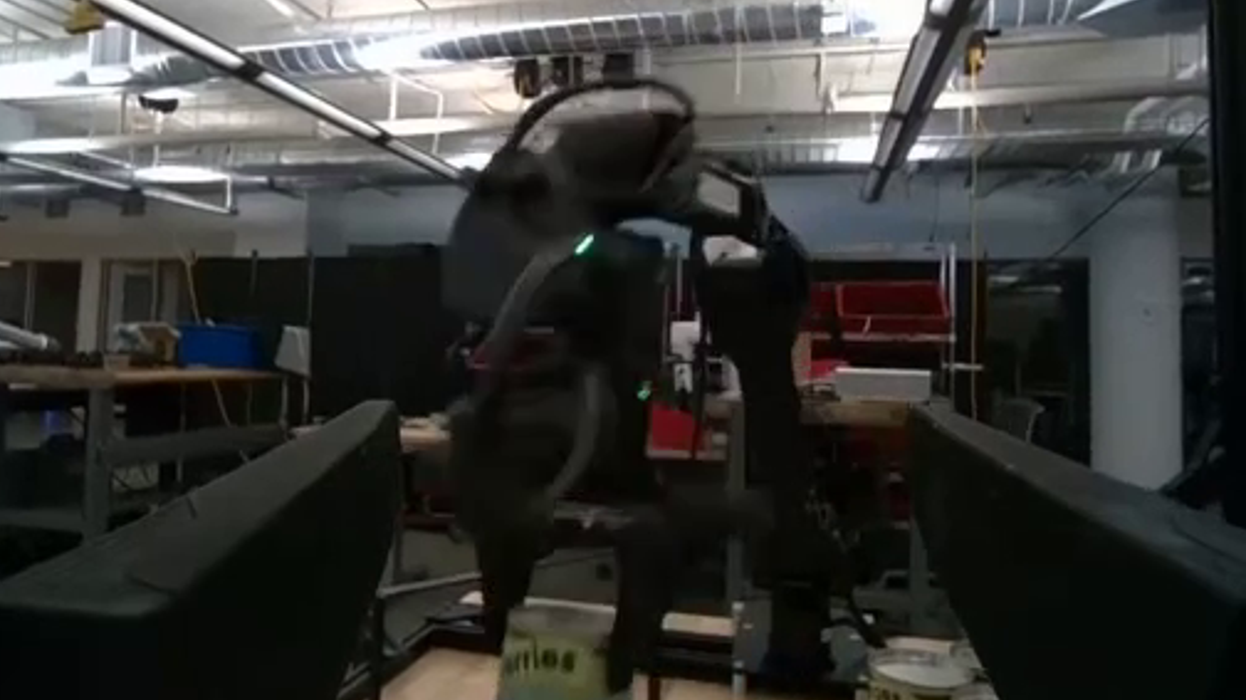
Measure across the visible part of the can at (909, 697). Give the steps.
Actual size ~ 4.7 cm
Endpoints: (871, 697), (950, 697)
Size in pixels = 950 - 871 = 79 px
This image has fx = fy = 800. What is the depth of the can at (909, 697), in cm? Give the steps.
Distance from the camera = focal length * actual size / size in pixels = 800 * 4.7 / 79 = 47.6 cm
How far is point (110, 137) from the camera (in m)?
5.096
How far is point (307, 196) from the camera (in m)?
5.421
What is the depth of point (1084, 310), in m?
4.772
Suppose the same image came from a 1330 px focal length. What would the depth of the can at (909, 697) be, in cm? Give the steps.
Distance from the camera = focal length * actual size / size in pixels = 1330 * 4.7 / 79 = 79.1 cm
